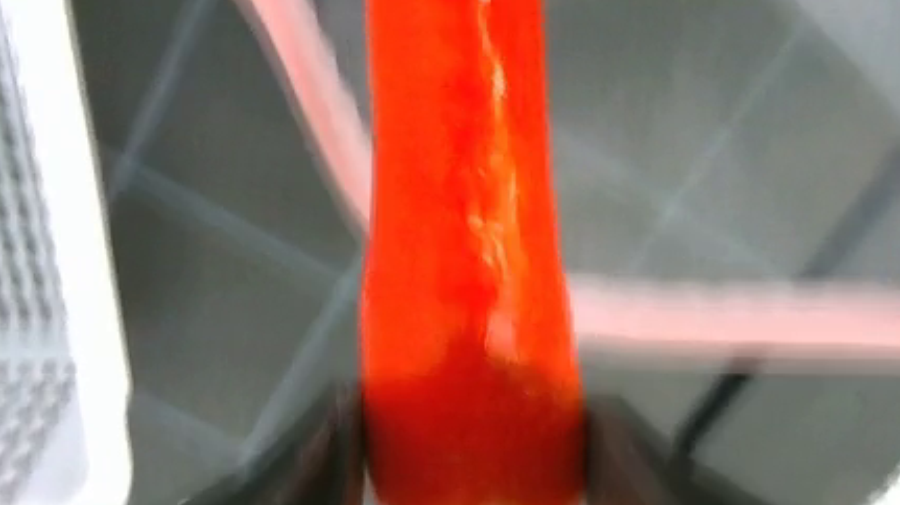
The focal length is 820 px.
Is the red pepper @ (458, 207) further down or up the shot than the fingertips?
up

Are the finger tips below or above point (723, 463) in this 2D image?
above

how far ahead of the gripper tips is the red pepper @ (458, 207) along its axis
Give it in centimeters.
0.5 cm

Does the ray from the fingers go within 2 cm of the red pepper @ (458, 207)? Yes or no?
no

